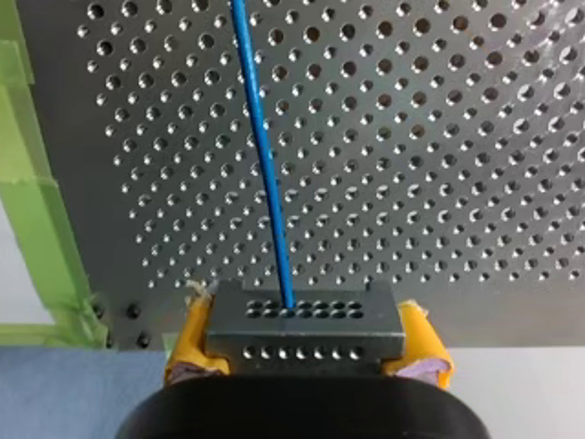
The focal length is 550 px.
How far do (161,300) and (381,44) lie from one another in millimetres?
237

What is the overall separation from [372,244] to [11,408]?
41.0 centimetres

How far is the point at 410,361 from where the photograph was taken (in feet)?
0.371

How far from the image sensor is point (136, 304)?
41.1 cm

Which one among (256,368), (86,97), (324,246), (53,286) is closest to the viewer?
(256,368)

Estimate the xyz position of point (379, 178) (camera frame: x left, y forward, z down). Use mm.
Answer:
(-54, 341, -25)

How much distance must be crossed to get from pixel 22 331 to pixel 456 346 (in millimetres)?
329

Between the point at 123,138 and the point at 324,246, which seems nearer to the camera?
the point at 123,138

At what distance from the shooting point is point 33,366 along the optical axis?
19.74 inches

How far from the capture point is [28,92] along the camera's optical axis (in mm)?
333

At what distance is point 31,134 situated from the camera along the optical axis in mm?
347

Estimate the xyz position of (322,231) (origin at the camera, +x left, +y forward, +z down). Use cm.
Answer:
(-2.0, 36.3, 0.8)

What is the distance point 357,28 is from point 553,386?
34.6cm

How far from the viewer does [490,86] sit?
0.306m

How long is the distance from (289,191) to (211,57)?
95mm

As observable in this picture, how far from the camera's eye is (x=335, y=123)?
328mm

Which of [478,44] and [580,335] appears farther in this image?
[580,335]

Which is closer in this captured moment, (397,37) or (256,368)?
(256,368)

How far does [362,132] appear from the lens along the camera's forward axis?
0.327m

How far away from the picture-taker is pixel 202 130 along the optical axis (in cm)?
33.6

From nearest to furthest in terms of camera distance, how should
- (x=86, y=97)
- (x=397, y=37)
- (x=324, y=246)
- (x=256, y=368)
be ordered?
1. (x=256, y=368)
2. (x=397, y=37)
3. (x=86, y=97)
4. (x=324, y=246)

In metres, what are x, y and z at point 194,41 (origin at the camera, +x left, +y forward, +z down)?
(0.054, 0.309, -0.099)

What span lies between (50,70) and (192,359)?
27.1 cm
